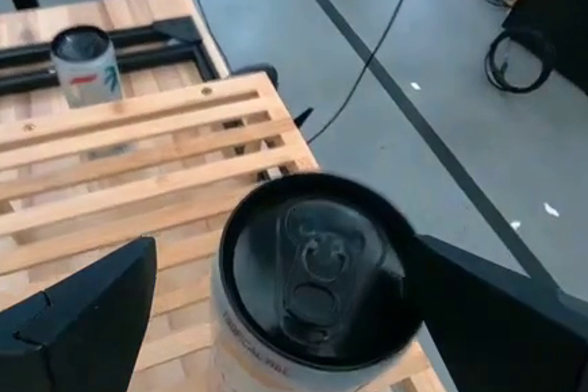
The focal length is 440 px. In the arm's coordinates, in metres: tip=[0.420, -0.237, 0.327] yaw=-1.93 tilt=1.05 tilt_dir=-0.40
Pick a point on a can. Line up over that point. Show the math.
Can: pixel (318, 318)
Spot straight below the gripper: (286, 255)
Offset right in the picture ≈ 0.007 m
Offset up in the picture ≈ -0.016 m
Picture right, in the arm's axes = (cos(yaw), sin(yaw)) = (cos(-1.93), sin(-1.93)) = (-0.352, -0.936)
Picture up, in the arm's axes = (-sin(yaw), cos(yaw)) = (0.936, -0.352)
Move = offset right * picture right + offset up * picture up = 0.007 * (-0.352, -0.936) + (-0.016) * (0.936, -0.352) = (-0.017, -0.001) m
New position = tip + move = (0.420, -0.237) + (-0.017, -0.001) = (0.403, -0.238) m
Length of the move = sqrt((-0.017)^2 + (-0.001)^2) = 0.017 m
Lined up before the move (within 0.02 m)? 0.017 < 0.02, so yes
